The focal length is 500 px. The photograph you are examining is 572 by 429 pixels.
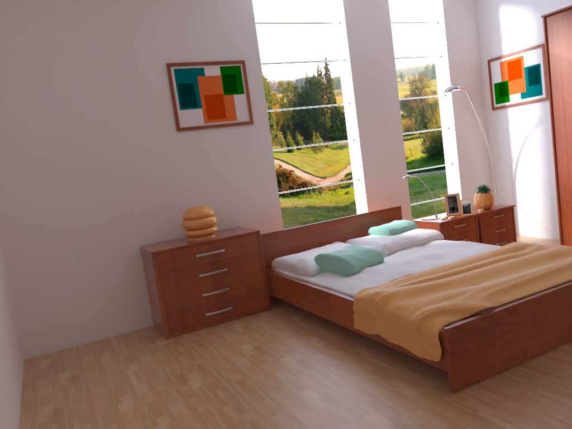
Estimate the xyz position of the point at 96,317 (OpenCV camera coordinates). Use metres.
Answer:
(-1.38, 0.75, 3.60)

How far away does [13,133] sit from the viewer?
3.33 meters

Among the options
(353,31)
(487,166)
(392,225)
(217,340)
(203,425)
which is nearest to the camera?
(203,425)

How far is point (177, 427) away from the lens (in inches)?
87.1

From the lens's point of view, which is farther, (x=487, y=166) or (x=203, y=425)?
(x=487, y=166)

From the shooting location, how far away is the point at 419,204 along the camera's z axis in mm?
7049

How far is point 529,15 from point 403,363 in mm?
3765

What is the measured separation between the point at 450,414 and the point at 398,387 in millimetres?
315

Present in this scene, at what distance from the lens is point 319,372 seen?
257cm

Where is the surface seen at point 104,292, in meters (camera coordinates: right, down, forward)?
(-1.33, 0.57, 3.62)

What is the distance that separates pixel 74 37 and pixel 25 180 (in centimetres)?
105

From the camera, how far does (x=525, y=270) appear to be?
2.78 metres

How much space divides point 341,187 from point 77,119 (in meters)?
4.01

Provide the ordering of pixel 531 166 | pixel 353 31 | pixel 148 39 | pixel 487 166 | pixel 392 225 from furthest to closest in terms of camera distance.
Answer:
pixel 487 166 → pixel 531 166 → pixel 353 31 → pixel 392 225 → pixel 148 39

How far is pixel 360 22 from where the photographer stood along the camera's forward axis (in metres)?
4.53

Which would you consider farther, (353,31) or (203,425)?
(353,31)

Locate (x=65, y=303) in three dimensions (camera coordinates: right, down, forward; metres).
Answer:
(-1.56, 0.63, 3.51)

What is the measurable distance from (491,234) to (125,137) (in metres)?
3.18

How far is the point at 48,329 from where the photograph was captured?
3466mm

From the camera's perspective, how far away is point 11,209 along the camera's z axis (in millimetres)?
3338

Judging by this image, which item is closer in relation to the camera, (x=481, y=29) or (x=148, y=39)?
(x=148, y=39)

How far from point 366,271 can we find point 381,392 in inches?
41.6

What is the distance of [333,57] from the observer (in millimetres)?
6656
